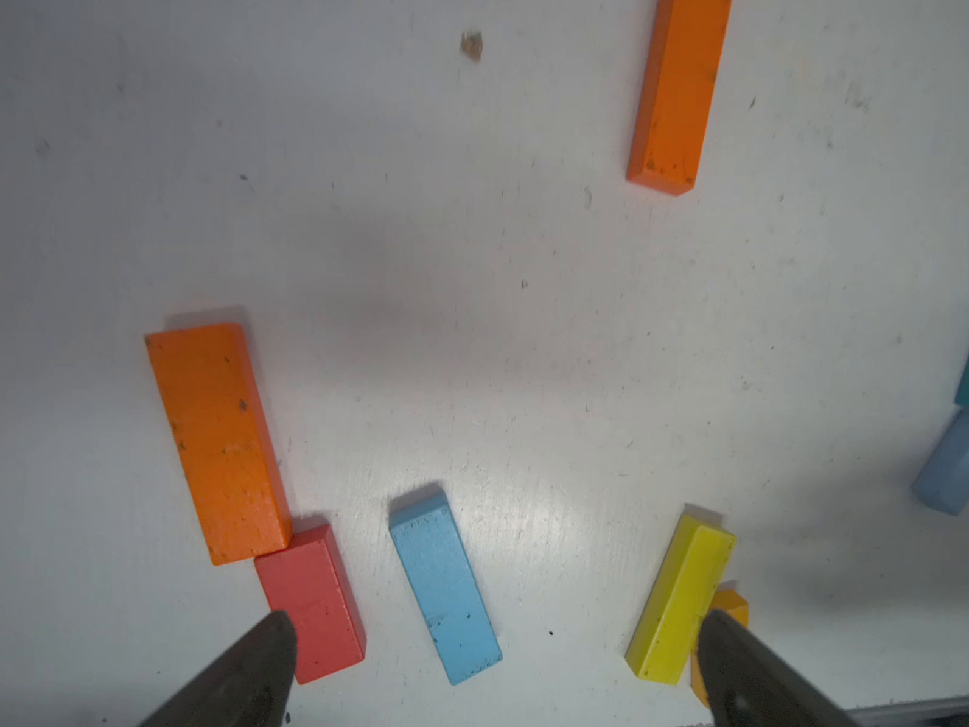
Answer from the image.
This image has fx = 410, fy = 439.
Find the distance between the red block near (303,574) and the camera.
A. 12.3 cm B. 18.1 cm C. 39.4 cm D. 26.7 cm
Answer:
B
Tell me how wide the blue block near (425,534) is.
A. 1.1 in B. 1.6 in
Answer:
A
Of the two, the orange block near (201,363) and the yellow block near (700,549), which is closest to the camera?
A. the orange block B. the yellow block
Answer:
A
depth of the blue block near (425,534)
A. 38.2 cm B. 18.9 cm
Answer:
B
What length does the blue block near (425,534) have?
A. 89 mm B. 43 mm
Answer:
A
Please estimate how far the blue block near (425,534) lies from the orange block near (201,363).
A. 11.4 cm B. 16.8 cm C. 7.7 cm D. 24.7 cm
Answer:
A
